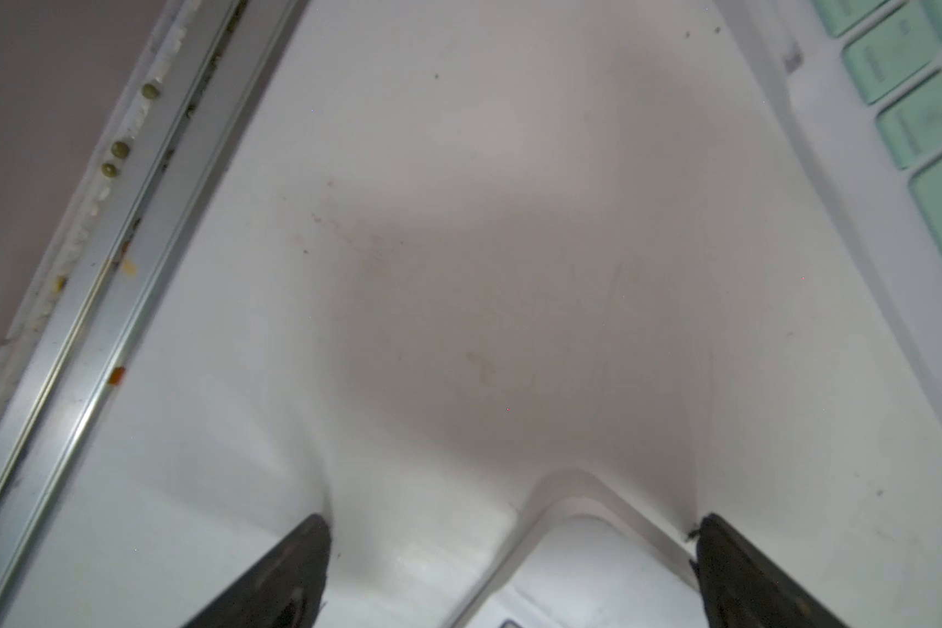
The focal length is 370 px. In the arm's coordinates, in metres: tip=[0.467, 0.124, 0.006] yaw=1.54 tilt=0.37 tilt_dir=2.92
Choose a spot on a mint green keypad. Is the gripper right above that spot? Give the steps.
Mint green keypad: at (890, 53)
Going straight down, the gripper lands at: (509, 516)
Gap right in the image: about 0.086 m
Gap up in the image: about 0.108 m
Image right, in the arm's axes = (cos(yaw), sin(yaw)) = (cos(1.54), sin(1.54)) = (0.031, 1.000)
Image up, in the arm's axes = (-sin(yaw), cos(yaw)) = (-1.000, 0.031)
Move = gap right * image right + gap up * image up = 0.086 * (0.031, 1.000) + 0.108 * (-1.000, 0.031) = (-0.105, 0.089) m
Target = tip + move = (0.467, 0.124) + (-0.105, 0.089) = (0.362, 0.213) m
Length of the move = sqrt((-0.105)^2 + 0.089^2) = 0.138 m
Lined up (within 0.02 m)? 0.138 >= 0.02, so no
